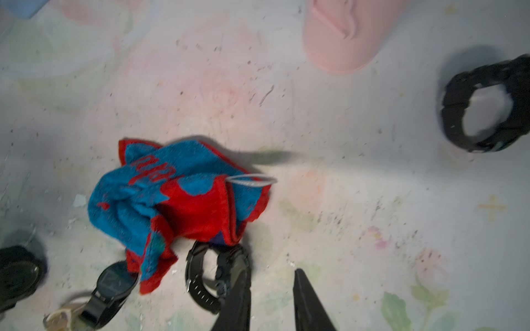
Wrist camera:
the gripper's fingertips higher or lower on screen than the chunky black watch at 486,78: Lower
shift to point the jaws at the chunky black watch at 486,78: Right: 20.9 centimeters, then up: 8.3 centimeters
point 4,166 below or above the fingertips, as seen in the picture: Above
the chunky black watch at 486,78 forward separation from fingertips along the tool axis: 13.7 centimeters
